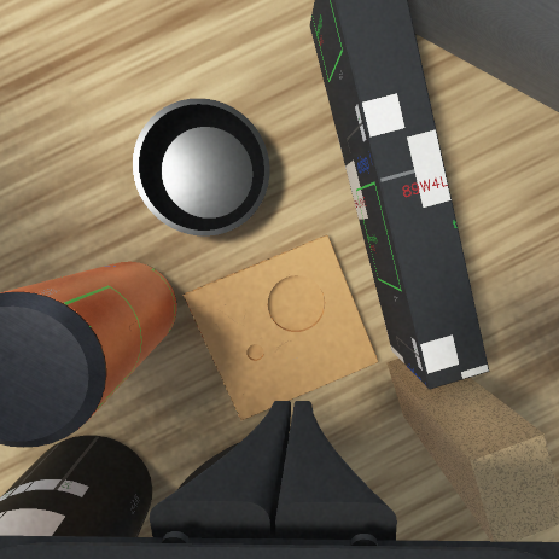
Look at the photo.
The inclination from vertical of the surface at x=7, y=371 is 90 degrees.
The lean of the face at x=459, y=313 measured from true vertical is 90 degrees.
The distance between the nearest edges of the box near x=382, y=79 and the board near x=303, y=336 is 1 cm.
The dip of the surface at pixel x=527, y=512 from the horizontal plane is 0 degrees.
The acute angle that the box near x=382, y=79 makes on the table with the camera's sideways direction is 74 degrees.
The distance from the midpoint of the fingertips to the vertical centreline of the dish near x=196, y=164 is 9 cm.
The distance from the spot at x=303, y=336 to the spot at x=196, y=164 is 12 cm.
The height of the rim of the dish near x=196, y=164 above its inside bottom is 2 cm.
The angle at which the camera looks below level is 83 degrees.
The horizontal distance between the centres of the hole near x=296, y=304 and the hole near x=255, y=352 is 4 cm.
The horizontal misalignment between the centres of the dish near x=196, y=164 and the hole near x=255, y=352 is 11 cm.
